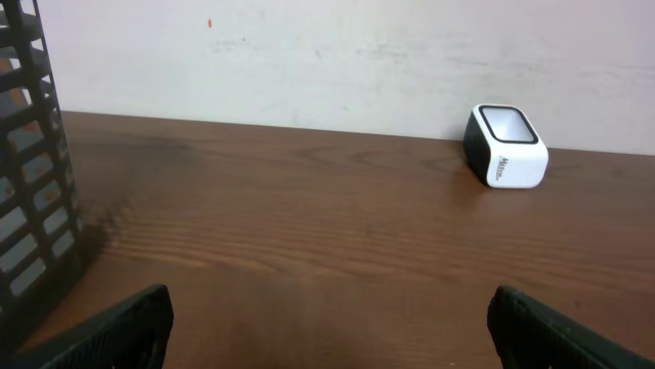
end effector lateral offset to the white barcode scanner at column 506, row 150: Right: 245 millimeters
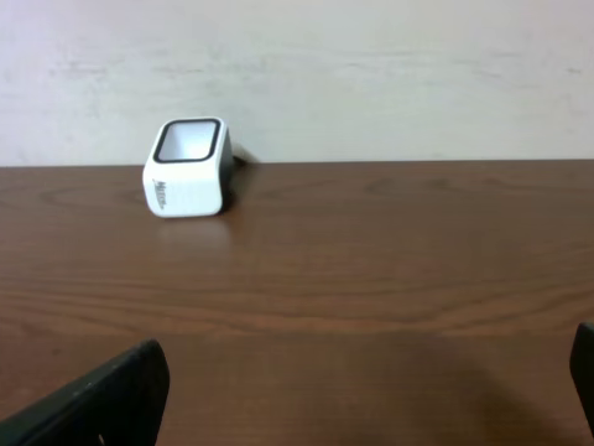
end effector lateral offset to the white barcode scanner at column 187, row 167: Left: 199 millimeters
